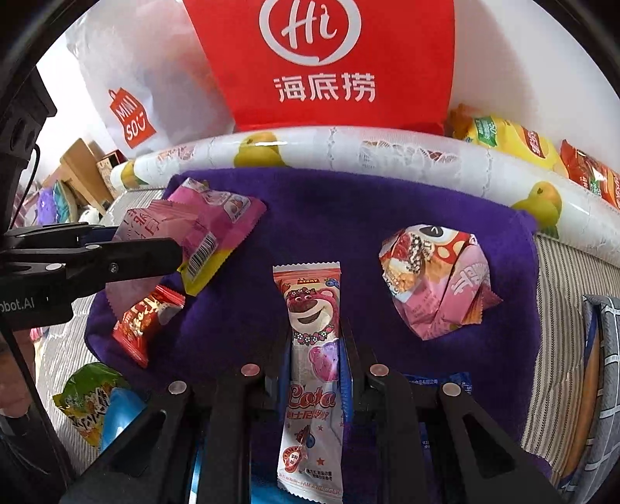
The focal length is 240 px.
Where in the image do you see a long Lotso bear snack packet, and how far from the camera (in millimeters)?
(312, 349), 98 millimeters

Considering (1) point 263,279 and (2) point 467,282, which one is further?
(1) point 263,279

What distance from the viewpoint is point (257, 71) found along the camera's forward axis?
0.165 metres

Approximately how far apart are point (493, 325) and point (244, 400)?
15.4 centimetres

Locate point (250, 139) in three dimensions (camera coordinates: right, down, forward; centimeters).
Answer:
(-5.7, -10.9, 18.5)

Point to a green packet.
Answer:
(89, 399)

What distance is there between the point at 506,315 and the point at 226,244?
21.1 cm

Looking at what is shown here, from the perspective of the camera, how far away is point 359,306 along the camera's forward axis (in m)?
0.154

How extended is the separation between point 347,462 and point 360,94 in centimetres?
26.5

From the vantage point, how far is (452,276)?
10.7 centimetres

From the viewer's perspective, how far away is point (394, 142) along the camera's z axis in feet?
0.498

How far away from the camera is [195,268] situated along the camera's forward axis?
161 mm

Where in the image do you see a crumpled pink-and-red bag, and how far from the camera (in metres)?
[433,279], 0.112 metres

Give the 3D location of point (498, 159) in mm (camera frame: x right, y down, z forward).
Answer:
(140, -79, 128)

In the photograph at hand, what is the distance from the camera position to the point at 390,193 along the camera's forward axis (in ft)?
0.556

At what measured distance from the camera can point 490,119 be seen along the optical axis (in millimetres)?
171

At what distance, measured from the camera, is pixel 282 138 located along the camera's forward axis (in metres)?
0.176

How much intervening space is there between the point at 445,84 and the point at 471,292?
0.162 meters

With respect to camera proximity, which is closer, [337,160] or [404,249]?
[404,249]

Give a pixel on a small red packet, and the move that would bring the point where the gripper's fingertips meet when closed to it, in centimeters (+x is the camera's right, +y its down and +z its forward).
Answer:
[143, 321], offset (-13.6, 0.9, 1.9)
